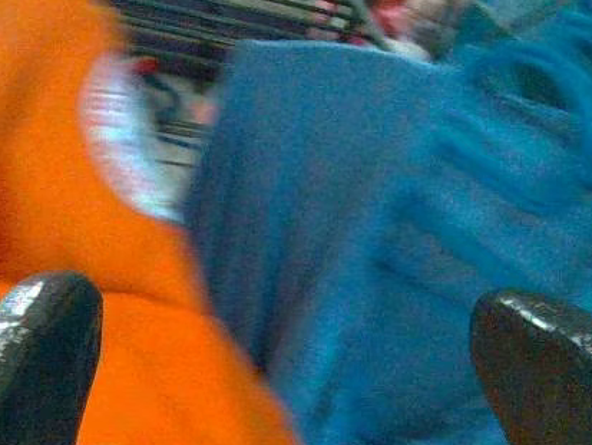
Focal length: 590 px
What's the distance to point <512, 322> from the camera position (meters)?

Around 0.091 m.

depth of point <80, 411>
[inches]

3.4 in from the camera.

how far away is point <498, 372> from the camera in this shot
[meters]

I'd estimate 0.094 m.

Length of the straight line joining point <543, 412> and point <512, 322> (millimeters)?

About 15 mm apart.

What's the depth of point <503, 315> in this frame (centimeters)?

About 9.4 cm.

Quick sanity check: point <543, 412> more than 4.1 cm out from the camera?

yes

